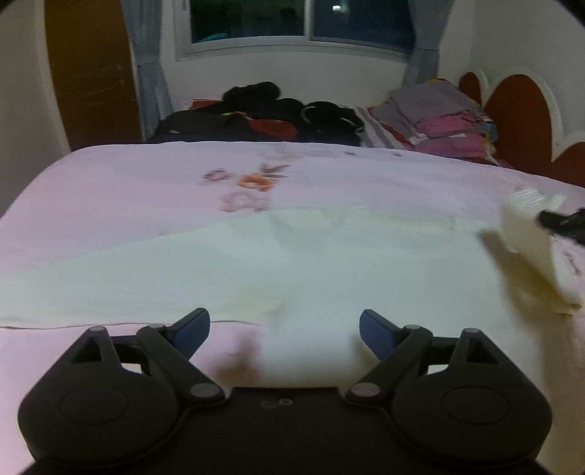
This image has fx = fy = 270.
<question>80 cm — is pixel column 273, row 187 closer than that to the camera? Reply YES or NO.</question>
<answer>YES</answer>
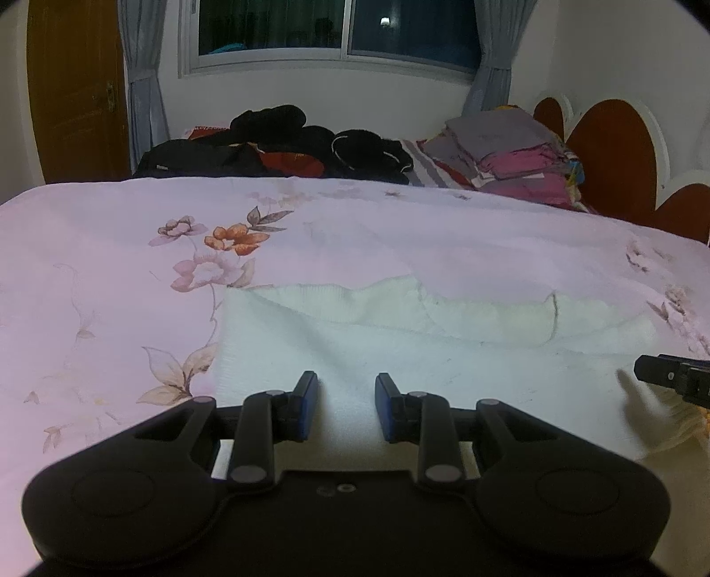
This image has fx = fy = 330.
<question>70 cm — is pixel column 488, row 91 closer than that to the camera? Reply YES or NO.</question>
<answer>NO</answer>
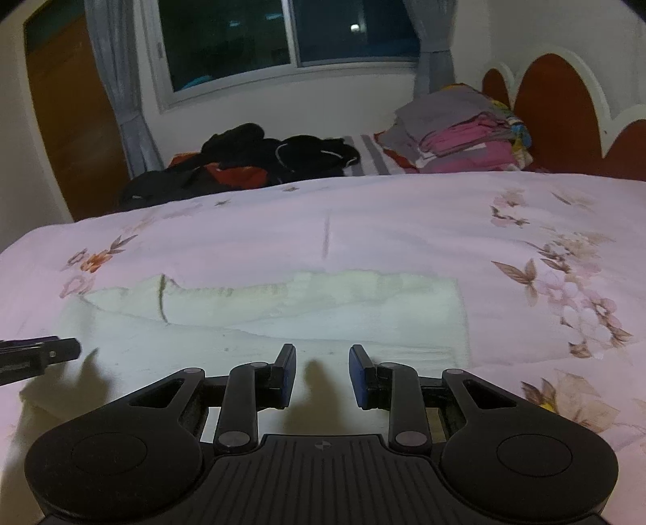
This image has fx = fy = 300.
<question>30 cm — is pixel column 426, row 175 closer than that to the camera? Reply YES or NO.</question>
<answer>NO</answer>
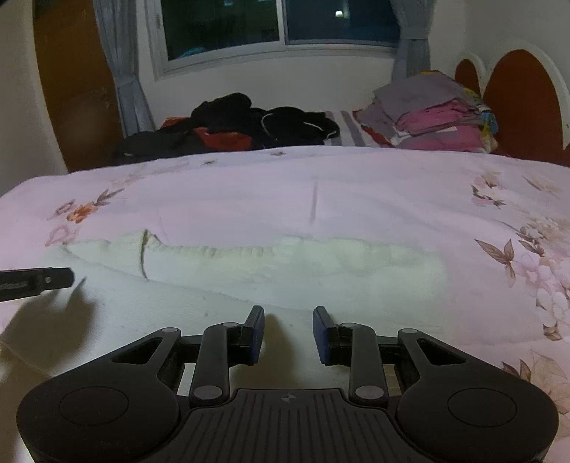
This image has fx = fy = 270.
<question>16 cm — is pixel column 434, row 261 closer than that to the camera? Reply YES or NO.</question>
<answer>NO</answer>
